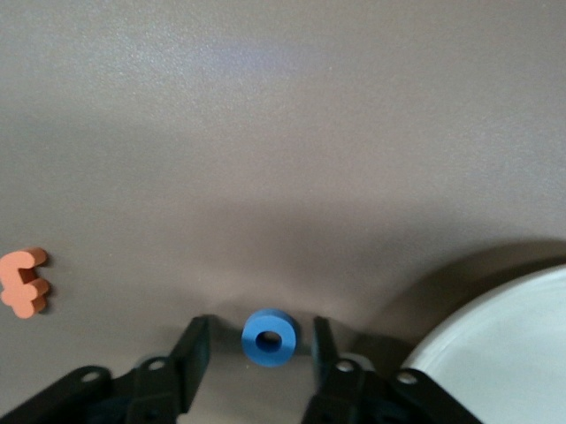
**Question:** Measure the spot at (7, 237) to the spot at (470, 254), straight line. Report lengths in centimetres. Digits only.
**Answer:** 20.9

**Question:** How far away from the viewer does the spot at (161, 306) sit (centimetres)? Digits only.
**Answer:** 15.8

**Question:** how far away is the spot at (500, 364) from the camera in this shot
Report lengths in centimetres. Digits only.
**Answer:** 15.5

